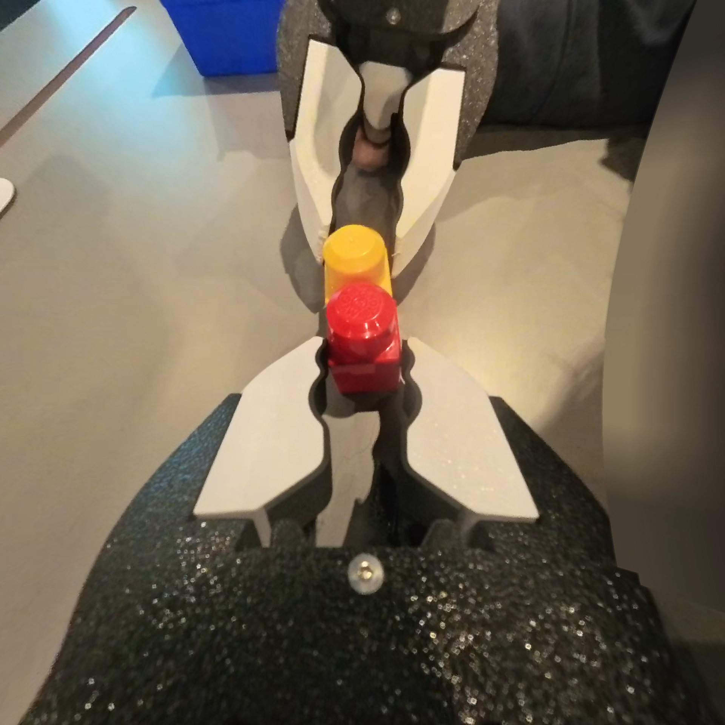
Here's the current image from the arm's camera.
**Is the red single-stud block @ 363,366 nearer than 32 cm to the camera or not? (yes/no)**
yes

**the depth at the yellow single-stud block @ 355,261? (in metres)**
approx. 0.127 m

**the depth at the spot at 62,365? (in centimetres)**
approx. 18.2 cm

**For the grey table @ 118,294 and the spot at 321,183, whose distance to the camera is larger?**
the grey table @ 118,294

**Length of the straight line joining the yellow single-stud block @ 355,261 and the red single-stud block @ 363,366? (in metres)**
approx. 0.044 m

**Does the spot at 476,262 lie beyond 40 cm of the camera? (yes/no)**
no

